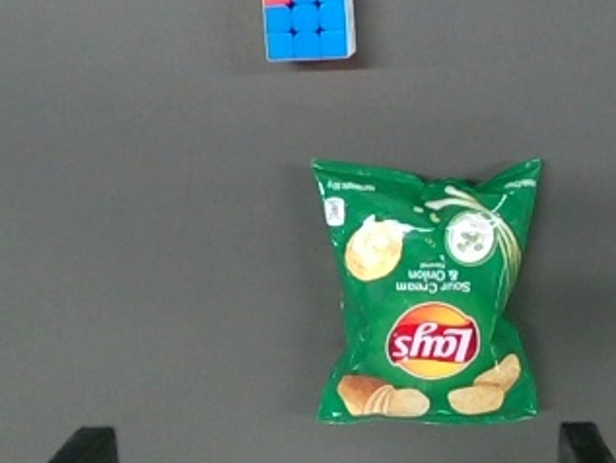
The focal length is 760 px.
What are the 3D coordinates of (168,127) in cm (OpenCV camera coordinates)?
(-10.3, -7.8, 57.2)

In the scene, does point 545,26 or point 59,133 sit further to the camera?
point 59,133

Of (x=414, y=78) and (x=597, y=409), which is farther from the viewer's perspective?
(x=597, y=409)

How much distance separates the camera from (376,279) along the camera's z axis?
536 mm

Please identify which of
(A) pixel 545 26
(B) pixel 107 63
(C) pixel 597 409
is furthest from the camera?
(C) pixel 597 409

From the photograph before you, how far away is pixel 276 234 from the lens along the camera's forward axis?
0.59 m

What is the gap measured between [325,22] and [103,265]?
0.860 ft

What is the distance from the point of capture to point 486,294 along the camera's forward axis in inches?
20.81

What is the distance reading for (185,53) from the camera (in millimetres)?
555

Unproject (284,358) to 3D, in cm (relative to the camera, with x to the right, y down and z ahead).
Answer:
(-1.7, 10.1, 61.5)

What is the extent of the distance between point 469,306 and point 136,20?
0.32 metres

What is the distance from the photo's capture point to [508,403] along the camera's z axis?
1.848 ft

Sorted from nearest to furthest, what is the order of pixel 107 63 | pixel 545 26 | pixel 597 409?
pixel 545 26 < pixel 107 63 < pixel 597 409

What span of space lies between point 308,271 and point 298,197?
60 mm

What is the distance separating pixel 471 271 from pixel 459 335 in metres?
0.05

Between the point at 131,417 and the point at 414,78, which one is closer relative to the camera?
the point at 414,78

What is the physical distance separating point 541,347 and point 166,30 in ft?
1.23

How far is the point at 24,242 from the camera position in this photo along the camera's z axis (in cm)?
61.0

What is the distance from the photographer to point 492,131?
54.3 centimetres

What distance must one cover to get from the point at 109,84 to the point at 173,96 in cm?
4.8

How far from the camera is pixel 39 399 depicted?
2.124 feet

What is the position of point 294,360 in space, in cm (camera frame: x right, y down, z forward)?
(-0.9, 10.3, 61.5)

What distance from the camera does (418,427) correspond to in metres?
0.61
